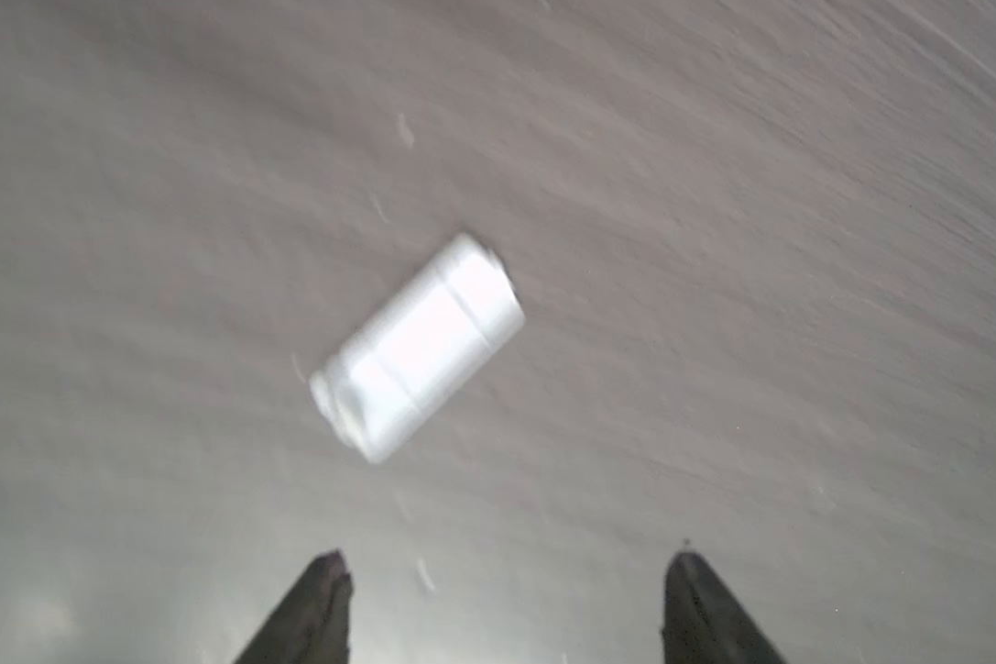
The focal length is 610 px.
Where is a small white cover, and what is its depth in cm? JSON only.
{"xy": [418, 347], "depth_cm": 18.1}
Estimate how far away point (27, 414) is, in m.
0.15
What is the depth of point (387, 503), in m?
0.18
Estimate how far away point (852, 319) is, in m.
0.24
